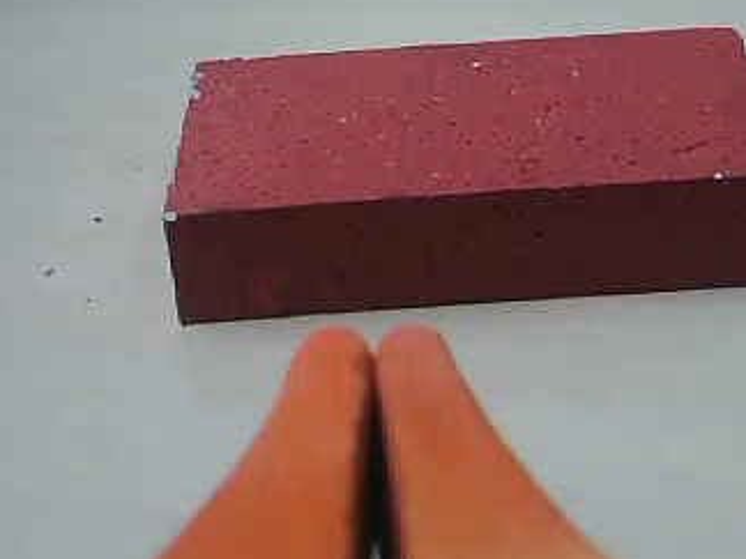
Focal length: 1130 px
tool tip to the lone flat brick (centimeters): 28.8
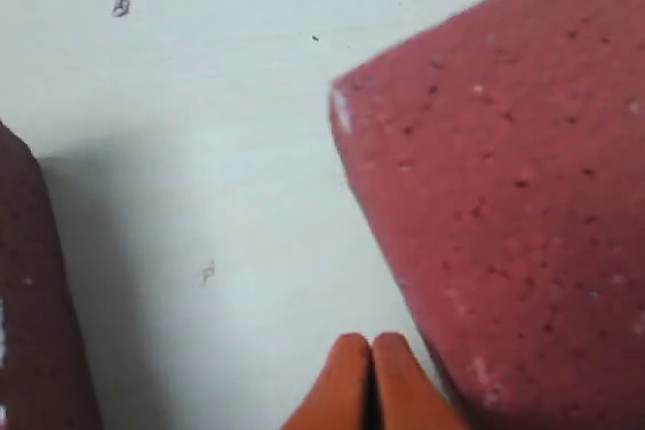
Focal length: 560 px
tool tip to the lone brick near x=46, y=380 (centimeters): 7.5
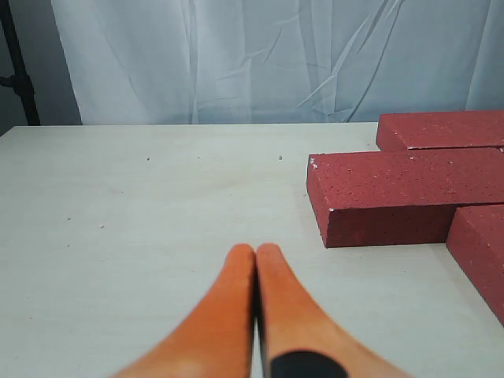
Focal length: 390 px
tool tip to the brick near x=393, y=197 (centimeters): 31.3
